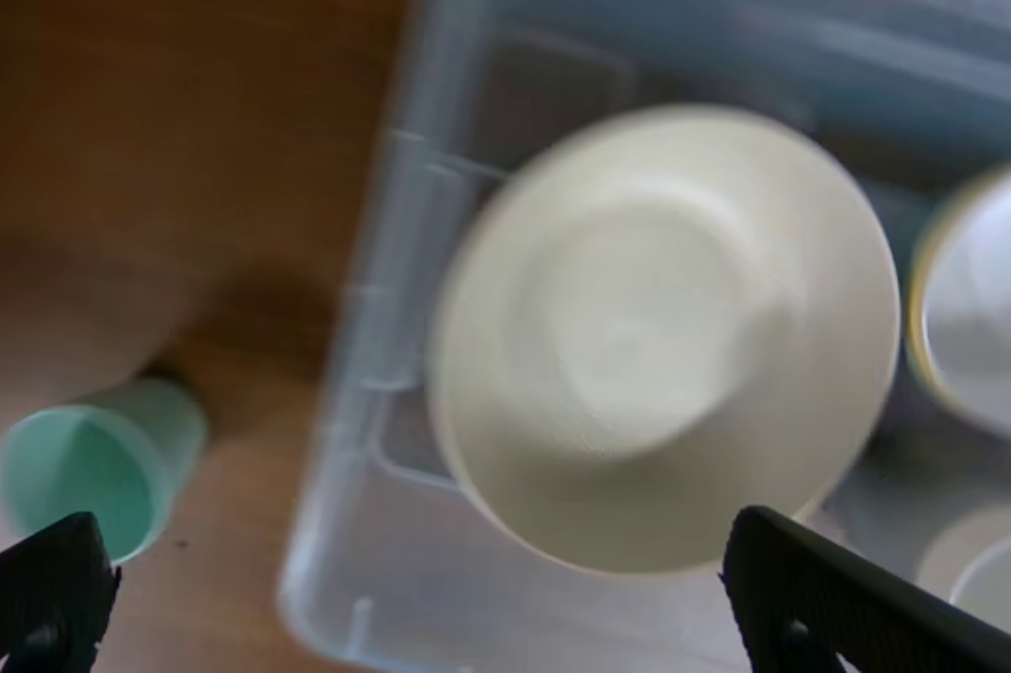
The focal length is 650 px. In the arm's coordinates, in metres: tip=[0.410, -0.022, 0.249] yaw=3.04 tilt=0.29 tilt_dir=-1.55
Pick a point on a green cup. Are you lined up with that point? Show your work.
Green cup: pixel (98, 454)
Spot straight below the gripper: (439, 330)
Gap right in the image: about -0.168 m
Gap up in the image: about -0.073 m
Image right, in the arm's axes = (cos(yaw), sin(yaw)) = (cos(3.04), sin(3.04)) = (-0.995, 0.101)
Image up, in the arm's axes = (-sin(yaw), cos(yaw)) = (-0.101, -0.995)
Move = gap right * image right + gap up * image up = -0.168 * (-0.995, 0.101) + (-0.073) * (-0.101, -0.995) = (0.175, 0.056) m
Goal = tip + move = (0.410, -0.022) + (0.175, 0.056) = (0.585, 0.034) m
Distance to move = sqrt(0.175^2 + 0.056^2) = 0.184 m
Lined up (within 0.02 m)? 0.184 >= 0.02, so no
